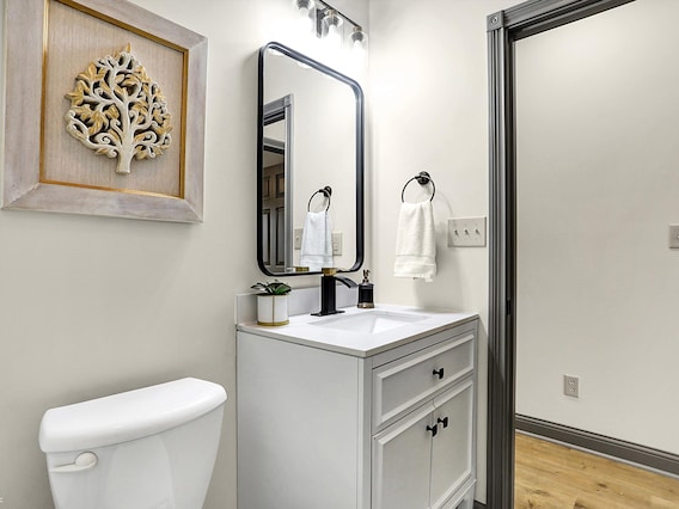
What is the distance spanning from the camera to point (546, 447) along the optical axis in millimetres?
2273

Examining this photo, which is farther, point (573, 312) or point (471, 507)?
point (573, 312)

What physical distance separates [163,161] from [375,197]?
1045mm

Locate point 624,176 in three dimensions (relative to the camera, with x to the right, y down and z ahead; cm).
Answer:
(148, -41, 208)

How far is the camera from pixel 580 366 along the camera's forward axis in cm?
223

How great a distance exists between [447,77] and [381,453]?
1515 millimetres

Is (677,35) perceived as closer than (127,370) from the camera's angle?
No

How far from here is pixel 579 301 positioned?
2.23 m

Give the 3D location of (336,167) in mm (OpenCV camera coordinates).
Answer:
(-13, -398, 1866)

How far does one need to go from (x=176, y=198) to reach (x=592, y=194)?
2.10m

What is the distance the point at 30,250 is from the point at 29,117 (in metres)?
0.32

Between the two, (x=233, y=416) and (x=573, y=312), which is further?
(x=573, y=312)

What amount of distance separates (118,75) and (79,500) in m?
1.07

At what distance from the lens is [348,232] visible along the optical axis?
75.5 inches

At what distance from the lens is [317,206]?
177cm

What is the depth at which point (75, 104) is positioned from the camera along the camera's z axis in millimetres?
1072

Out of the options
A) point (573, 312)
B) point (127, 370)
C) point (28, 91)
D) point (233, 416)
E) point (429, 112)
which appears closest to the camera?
point (28, 91)

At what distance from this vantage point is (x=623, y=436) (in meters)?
2.09

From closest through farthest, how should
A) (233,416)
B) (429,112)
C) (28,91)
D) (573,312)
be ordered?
(28,91) → (233,416) → (429,112) → (573,312)

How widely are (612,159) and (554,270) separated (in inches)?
26.0

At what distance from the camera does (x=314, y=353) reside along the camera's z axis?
117 centimetres

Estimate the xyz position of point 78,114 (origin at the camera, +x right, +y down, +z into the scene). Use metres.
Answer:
(-0.68, -0.37, 1.08)

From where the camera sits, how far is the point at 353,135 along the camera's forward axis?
1.96m
